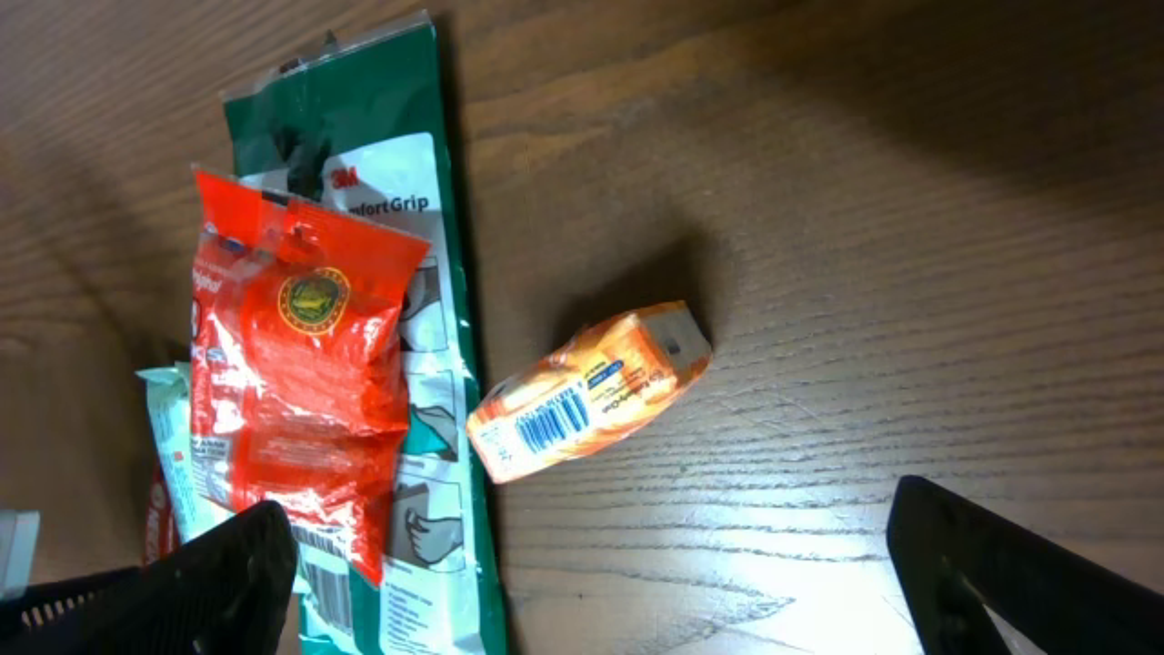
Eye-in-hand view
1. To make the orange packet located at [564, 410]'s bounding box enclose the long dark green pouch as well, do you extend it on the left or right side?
left
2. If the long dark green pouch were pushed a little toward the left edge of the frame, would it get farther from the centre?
yes
